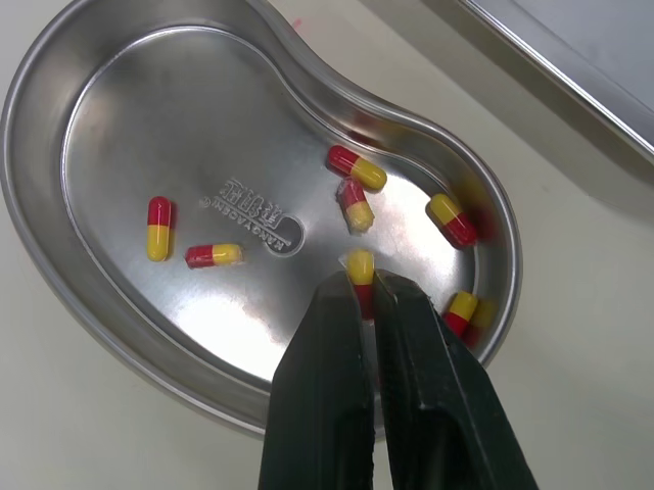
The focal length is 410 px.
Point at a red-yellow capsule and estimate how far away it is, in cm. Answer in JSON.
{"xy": [159, 209], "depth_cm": 14.0}
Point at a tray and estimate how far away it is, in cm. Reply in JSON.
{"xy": [196, 102], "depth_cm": 14.8}
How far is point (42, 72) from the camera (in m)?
0.14
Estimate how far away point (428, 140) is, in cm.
12.8
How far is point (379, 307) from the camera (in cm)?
9.0
